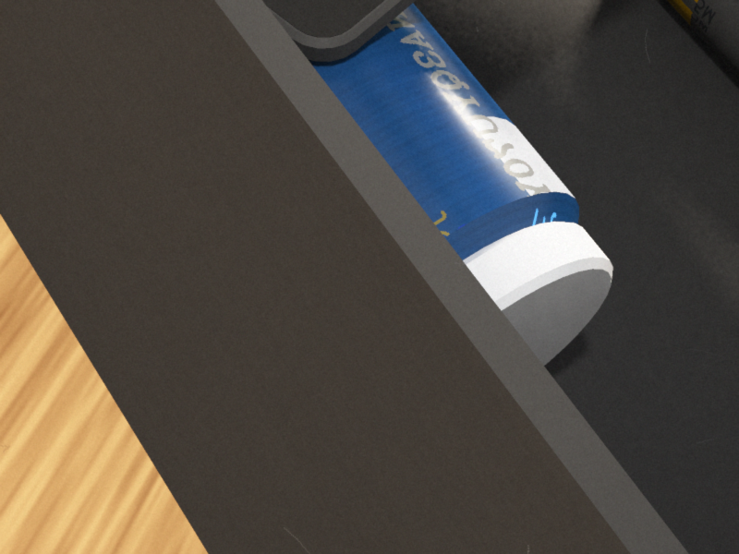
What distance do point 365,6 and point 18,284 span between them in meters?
0.115

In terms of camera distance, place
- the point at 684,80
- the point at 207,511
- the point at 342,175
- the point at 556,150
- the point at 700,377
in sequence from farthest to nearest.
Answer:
the point at 684,80
the point at 556,150
the point at 700,377
the point at 207,511
the point at 342,175

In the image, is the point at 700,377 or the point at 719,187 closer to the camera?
the point at 700,377

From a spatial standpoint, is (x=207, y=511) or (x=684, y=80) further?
(x=684, y=80)

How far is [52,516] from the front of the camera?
0.989 feet

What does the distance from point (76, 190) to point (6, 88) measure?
37 millimetres

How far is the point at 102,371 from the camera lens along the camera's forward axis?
1.075 feet

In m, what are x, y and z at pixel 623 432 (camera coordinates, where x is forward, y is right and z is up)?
(0.379, 0.074, -0.045)

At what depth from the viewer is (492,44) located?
1.553 feet

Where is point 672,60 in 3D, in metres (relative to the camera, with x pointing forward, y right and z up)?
(0.510, 0.118, 0.085)

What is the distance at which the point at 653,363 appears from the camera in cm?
40.2

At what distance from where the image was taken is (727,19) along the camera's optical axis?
1.623 ft

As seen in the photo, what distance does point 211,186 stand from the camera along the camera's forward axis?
0.265m

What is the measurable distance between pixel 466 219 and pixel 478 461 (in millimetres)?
84

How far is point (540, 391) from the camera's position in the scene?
215 millimetres

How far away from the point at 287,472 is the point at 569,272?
80 millimetres

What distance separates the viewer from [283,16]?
308 millimetres

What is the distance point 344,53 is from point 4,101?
0.290ft

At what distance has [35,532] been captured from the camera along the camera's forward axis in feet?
0.976

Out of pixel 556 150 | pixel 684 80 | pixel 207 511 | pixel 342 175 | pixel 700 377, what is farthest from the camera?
pixel 684 80

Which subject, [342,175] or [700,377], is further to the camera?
[700,377]

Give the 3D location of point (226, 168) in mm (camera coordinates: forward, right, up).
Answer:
(259, -28, 22)

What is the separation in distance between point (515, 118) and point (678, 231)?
0.222 feet
